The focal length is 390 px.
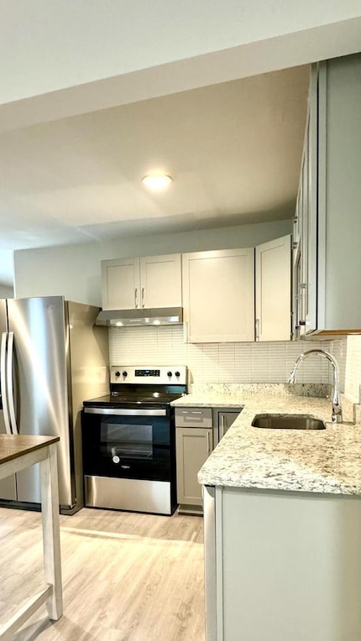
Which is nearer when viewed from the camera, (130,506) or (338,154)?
(338,154)

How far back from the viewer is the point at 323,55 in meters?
1.16

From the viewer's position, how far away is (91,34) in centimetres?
126

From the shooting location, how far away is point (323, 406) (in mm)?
2588

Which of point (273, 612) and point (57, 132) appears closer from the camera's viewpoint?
point (273, 612)

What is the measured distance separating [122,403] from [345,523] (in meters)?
2.24

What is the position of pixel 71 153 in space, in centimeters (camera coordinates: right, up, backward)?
(-59, 87, -225)

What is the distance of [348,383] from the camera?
227 centimetres

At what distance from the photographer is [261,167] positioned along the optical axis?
247 cm

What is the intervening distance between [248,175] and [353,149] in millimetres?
1419

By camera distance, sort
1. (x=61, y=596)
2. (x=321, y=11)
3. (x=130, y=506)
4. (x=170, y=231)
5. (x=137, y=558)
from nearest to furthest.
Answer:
(x=321, y=11) → (x=61, y=596) → (x=137, y=558) → (x=130, y=506) → (x=170, y=231)

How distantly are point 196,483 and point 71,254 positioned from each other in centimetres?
258

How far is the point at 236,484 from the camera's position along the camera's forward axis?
111cm

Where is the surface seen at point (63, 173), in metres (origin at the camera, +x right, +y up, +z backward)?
(-0.70, 0.86, -2.50)

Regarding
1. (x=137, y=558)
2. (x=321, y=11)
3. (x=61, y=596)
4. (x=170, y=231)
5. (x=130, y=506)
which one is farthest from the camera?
(x=170, y=231)

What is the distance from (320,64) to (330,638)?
169cm

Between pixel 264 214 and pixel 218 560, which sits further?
pixel 264 214

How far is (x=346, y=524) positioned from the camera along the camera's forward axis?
3.42ft

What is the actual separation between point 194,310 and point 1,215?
170 centimetres

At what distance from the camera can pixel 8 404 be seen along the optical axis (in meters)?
3.12

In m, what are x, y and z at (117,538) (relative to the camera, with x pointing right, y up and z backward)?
(-0.45, -1.55, -2.58)

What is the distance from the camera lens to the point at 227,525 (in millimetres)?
1124

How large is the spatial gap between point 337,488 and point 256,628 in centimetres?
52
